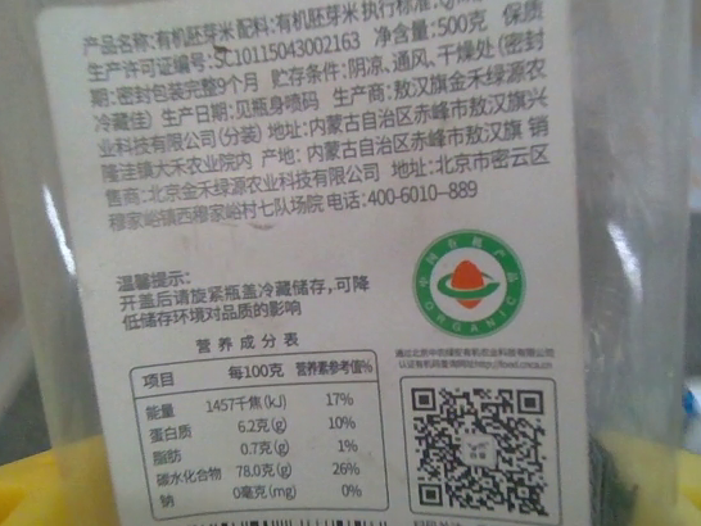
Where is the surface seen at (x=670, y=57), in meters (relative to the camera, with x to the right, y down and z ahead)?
(0.291, -0.187, 0.456)

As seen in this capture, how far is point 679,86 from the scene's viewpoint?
0.489 m

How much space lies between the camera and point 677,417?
0.409 m

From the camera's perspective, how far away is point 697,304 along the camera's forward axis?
20.66 inches

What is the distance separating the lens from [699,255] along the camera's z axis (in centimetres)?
56.7

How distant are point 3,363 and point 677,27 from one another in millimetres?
719

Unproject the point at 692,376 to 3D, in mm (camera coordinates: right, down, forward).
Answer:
(324, 108, 472)

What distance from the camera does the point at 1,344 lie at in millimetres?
521

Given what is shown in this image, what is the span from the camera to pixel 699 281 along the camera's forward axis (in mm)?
543

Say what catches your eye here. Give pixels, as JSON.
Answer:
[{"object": "clear white-labelled bottle", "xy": [307, 218]}]

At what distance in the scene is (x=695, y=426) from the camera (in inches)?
15.85

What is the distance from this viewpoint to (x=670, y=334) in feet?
1.460
